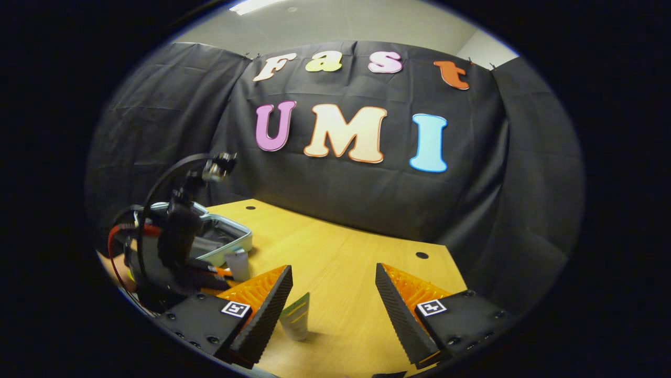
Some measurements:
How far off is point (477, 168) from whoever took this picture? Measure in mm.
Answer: Around 601 millimeters.
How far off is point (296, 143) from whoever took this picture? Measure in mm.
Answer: Its depth is about 813 millimeters.
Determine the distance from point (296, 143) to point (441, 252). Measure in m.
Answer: Looks like 0.902 meters.
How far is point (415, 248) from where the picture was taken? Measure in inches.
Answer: 24.2 inches from the camera.
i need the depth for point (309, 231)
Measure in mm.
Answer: 681 millimeters.
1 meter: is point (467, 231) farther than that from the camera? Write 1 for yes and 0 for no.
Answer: 0
